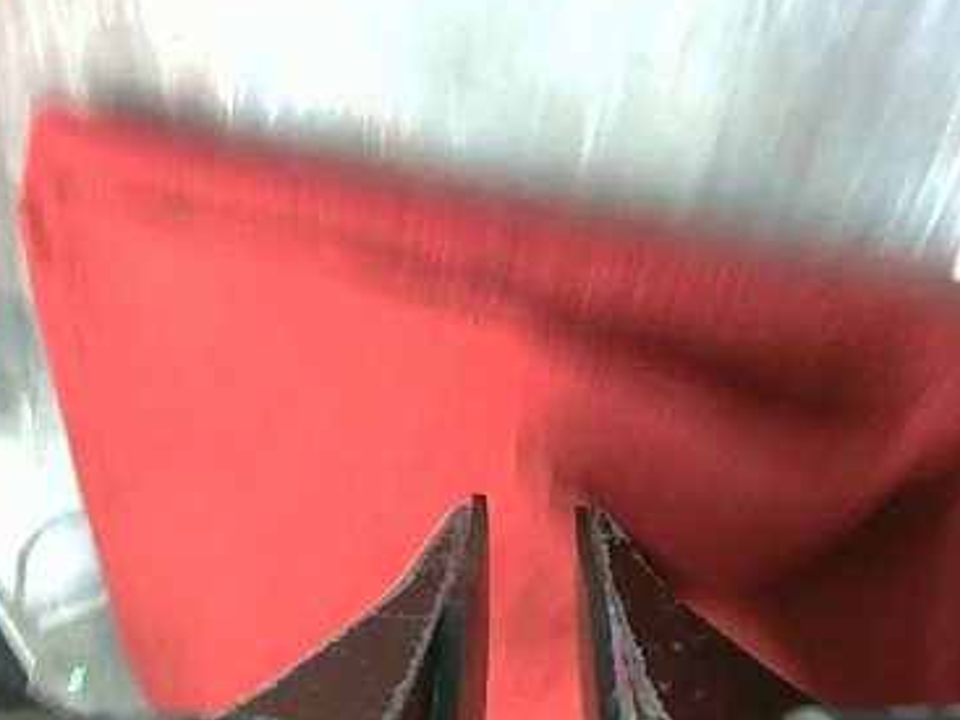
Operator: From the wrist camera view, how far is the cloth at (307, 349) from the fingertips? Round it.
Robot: 7 cm
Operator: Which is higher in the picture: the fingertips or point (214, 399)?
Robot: point (214, 399)
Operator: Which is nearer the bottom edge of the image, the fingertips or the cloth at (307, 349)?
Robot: the fingertips
